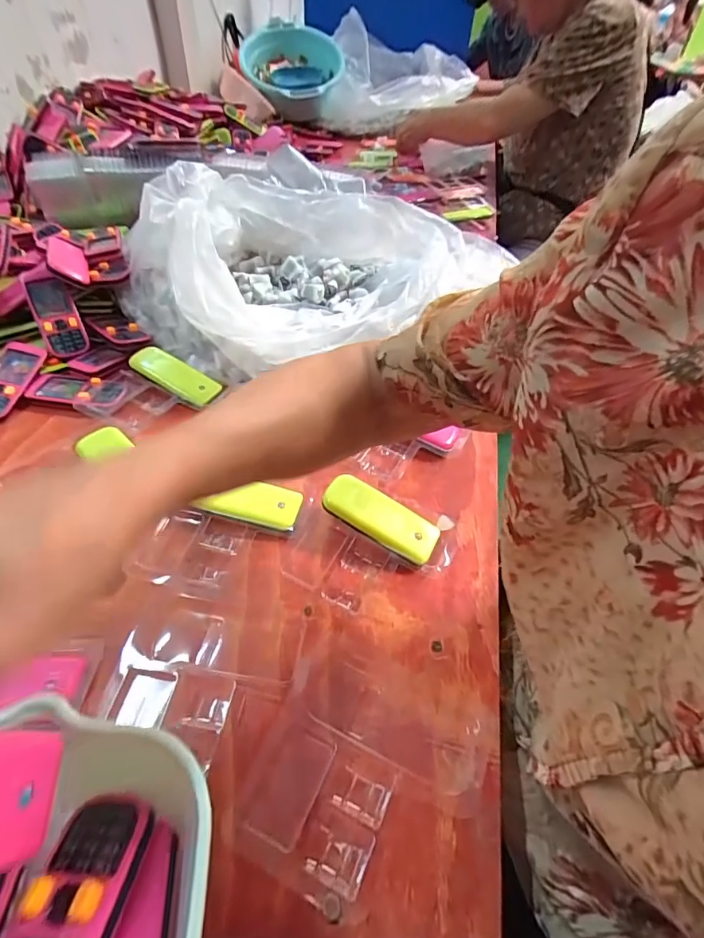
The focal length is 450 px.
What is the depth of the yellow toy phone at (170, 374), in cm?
52.6
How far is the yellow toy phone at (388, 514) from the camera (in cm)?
39.7
